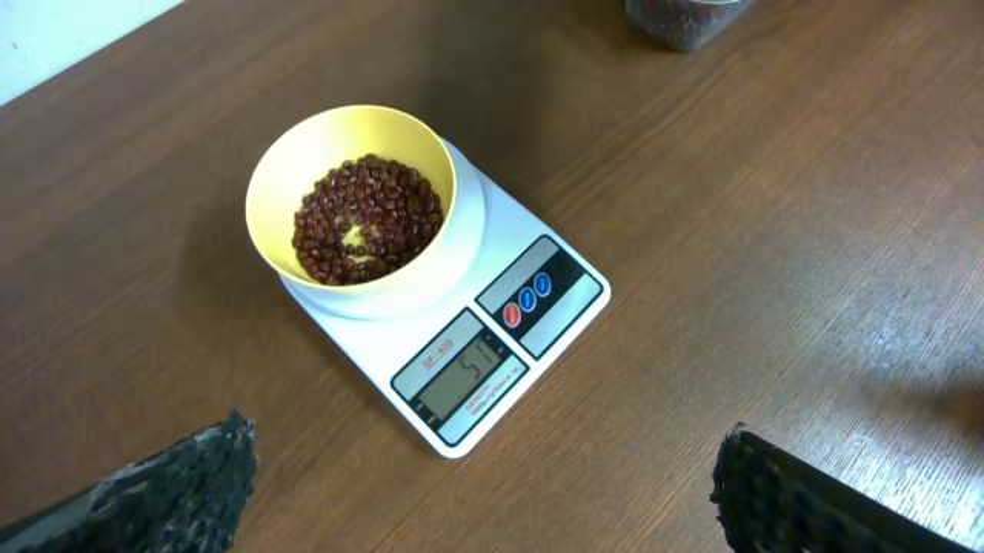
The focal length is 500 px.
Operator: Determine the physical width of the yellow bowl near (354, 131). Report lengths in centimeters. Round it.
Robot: 12 centimeters.
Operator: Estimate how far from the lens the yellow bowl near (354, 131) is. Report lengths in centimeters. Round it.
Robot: 32 centimeters.
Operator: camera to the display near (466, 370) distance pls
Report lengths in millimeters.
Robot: 306 millimeters.
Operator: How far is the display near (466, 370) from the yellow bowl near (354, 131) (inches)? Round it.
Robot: 7 inches.
